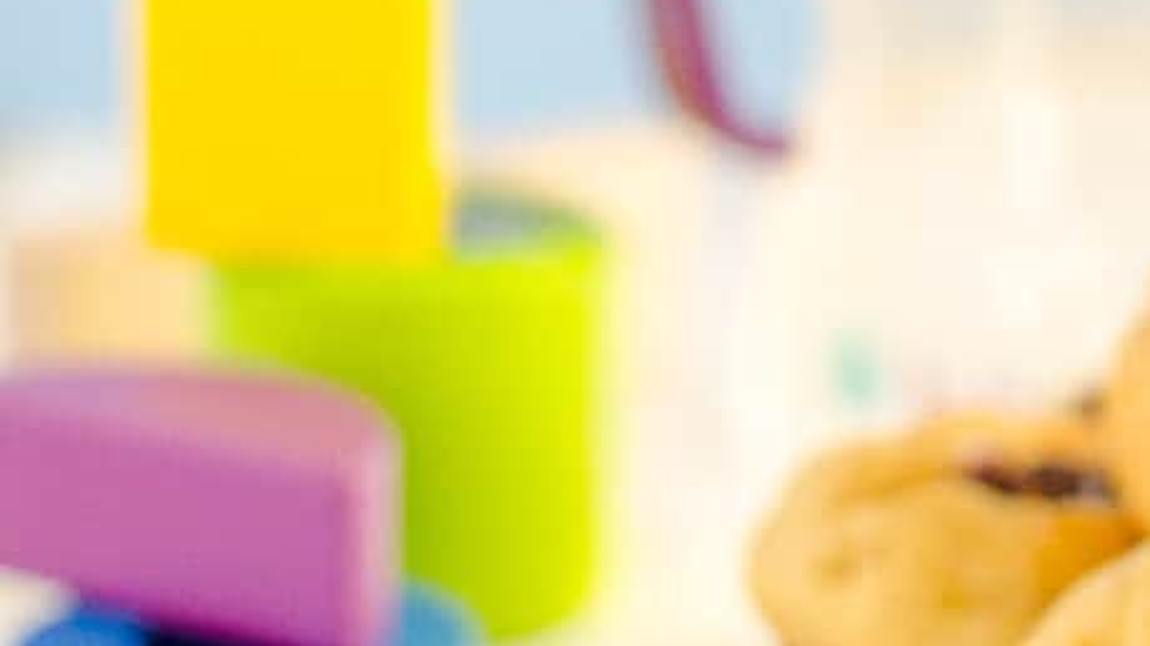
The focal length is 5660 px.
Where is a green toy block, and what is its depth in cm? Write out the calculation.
Position in the image: (467, 391)
Opposite edges: (377, 261), (595, 587)
Span in pixels = sqrt((595 - 377)^2 + (587 - 261)^2) = 392 px
Actual span ≈ 4.1 cm
Distance from the camera = focal length * actual span / span in pixels = 5660 * 4.1 / 392 = 59.2 cm
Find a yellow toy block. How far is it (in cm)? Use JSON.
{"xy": [291, 83], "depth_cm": 59.7}
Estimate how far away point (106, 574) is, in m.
0.55
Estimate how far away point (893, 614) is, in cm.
51.3
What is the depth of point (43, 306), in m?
0.64
